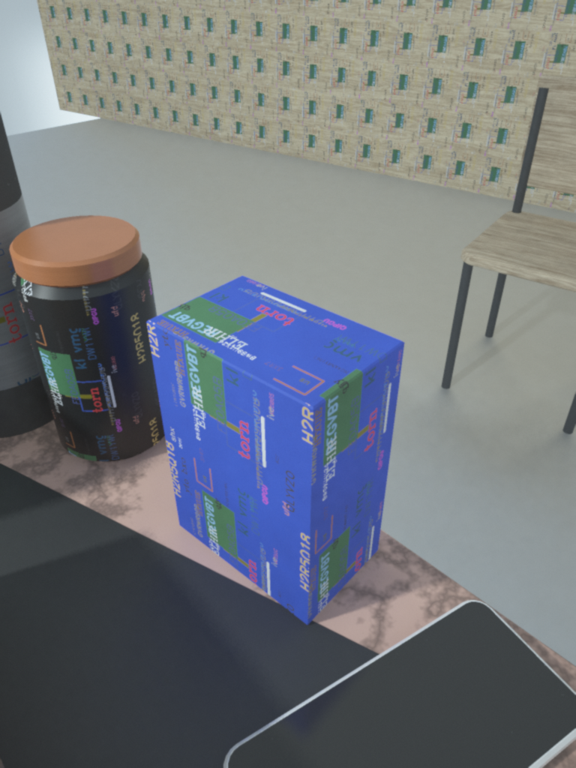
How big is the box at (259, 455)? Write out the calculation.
Physical span ≈ 15.4 cm
Endpoints: (244, 574), (280, 291)
Span in pixels = √((280 - 244)² + (574 - 291)²) = 285 px
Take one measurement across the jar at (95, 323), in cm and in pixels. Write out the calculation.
Physical span ≈ 15.7 cm
Endpoints: (65, 217), (133, 456)
Span in pixels = √((133 - 65)² + (456 - 217)²) = 248 px
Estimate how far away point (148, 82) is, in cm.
445.7
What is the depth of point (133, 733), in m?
0.270
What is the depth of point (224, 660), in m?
0.297
